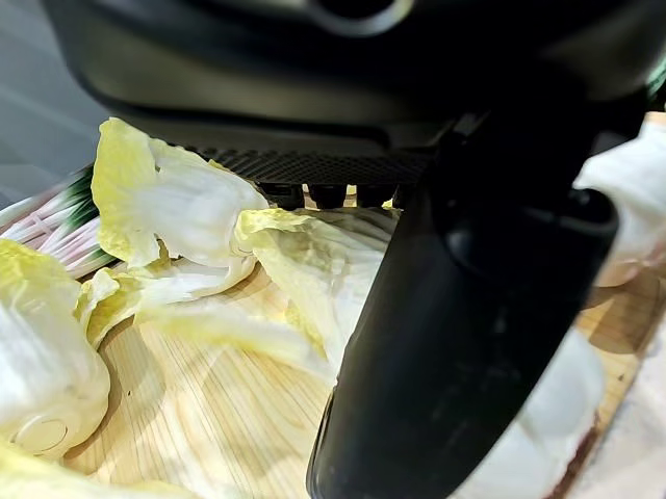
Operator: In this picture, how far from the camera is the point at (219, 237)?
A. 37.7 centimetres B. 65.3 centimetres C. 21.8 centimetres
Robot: C. 21.8 centimetres
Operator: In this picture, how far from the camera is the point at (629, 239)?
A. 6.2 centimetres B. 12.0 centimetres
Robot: B. 12.0 centimetres
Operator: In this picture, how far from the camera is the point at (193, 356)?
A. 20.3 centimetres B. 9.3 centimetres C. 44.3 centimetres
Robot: A. 20.3 centimetres
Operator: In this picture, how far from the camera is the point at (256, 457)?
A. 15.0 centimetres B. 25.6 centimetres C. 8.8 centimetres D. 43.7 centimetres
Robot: A. 15.0 centimetres
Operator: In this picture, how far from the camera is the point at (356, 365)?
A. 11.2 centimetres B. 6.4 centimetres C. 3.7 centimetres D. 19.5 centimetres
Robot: B. 6.4 centimetres
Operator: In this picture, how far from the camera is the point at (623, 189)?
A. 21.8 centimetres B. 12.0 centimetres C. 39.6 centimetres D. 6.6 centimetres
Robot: B. 12.0 centimetres
